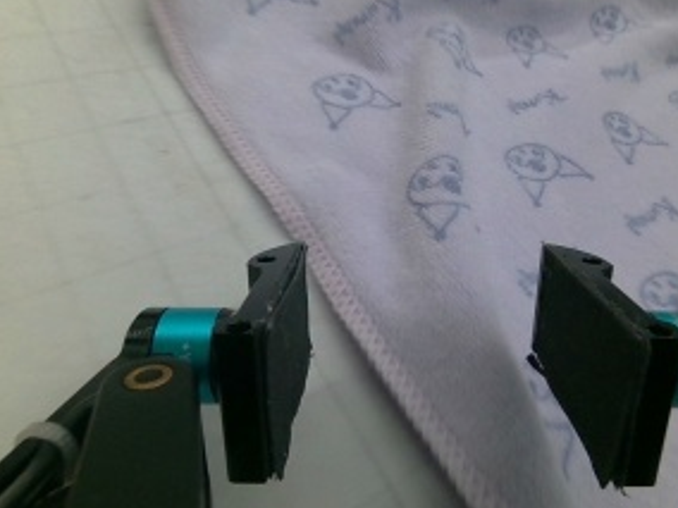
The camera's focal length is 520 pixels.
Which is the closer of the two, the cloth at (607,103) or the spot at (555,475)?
The spot at (555,475), I think.
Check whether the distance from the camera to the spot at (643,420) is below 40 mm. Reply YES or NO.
NO
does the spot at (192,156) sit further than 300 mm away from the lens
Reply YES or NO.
NO
